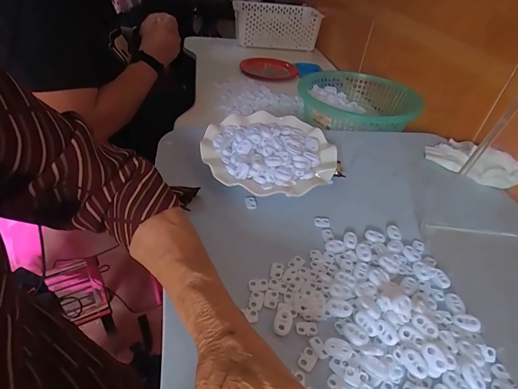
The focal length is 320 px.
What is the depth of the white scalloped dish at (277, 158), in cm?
45.3
